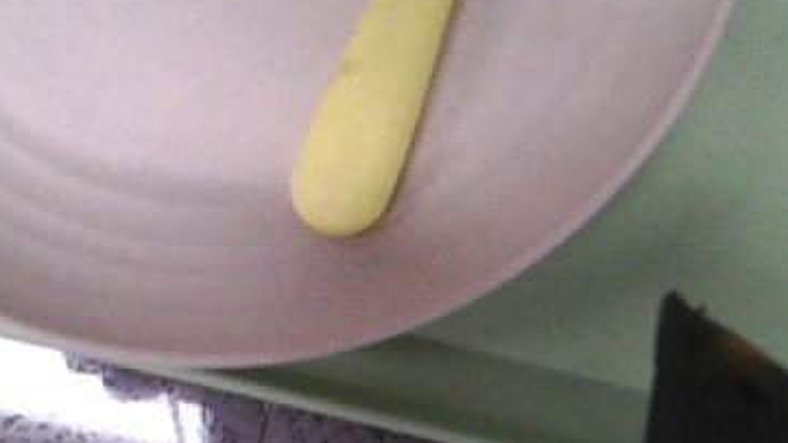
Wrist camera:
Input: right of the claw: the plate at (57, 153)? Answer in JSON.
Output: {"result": false}
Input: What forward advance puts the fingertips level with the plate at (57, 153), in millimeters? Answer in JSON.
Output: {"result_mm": 121}
